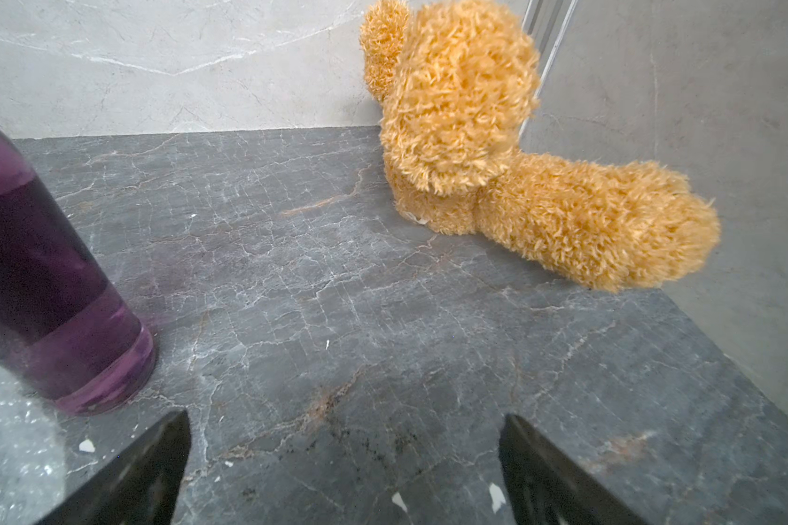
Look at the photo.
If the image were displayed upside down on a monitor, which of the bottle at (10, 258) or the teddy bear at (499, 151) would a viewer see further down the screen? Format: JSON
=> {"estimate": "the teddy bear"}
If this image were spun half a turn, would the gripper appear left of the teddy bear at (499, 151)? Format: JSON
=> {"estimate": "no"}
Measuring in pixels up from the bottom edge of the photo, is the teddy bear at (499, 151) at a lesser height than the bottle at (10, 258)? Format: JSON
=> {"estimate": "no"}
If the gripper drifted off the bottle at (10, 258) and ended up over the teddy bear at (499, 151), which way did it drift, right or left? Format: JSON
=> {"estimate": "right"}
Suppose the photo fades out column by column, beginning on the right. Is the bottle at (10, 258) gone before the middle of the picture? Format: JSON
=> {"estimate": "no"}
